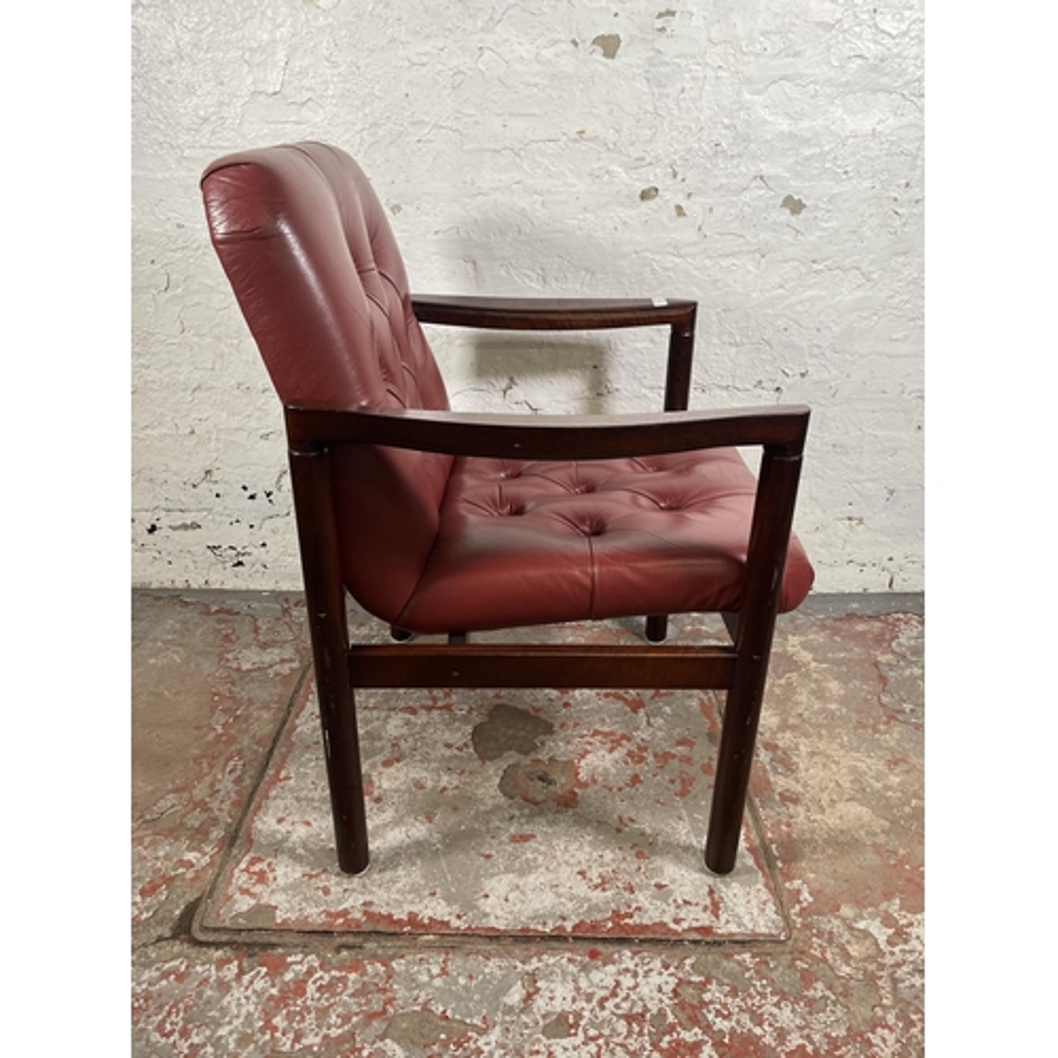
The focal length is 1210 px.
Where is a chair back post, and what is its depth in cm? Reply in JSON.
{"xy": [331, 648], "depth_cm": 138.8}
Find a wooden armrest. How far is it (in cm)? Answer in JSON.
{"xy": [549, 430], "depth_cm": 126.6}
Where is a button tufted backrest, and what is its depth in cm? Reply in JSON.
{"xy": [337, 339], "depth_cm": 126.6}
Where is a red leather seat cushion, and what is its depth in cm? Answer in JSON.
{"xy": [591, 542], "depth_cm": 140.1}
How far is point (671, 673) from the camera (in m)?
1.41
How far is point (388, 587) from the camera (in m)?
1.37
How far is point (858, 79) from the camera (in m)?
1.81
